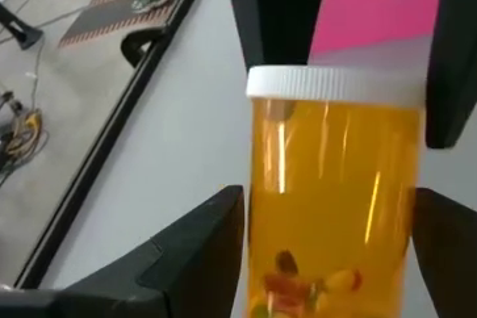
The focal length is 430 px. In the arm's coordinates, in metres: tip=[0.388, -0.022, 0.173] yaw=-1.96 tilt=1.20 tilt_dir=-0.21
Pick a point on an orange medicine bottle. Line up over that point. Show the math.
Orange medicine bottle: at (333, 218)
Where the gripper would land: (329, 204)
Gap right in the picture ≈ 0.004 m
Gap up in the picture ≈ -0.012 m
Picture right, in the arm's axes = (cos(yaw), sin(yaw)) = (cos(-1.96), sin(-1.96)) = (-0.379, -0.925)
Picture up, in the arm's axes = (-sin(yaw), cos(yaw)) = (0.925, -0.379)
Move = gap right * picture right + gap up * picture up = 0.004 * (-0.379, -0.925) + (-0.012) * (0.925, -0.379) = (-0.013, 0.001) m
Goal = tip + move = (0.388, -0.022) + (-0.013, 0.001) = (0.375, -0.021) m
Distance to move = sqrt((-0.013)^2 + 0.001^2) = 0.013 m
Lined up to begin with (within 0.02 m)? 0.013 < 0.02, so yes
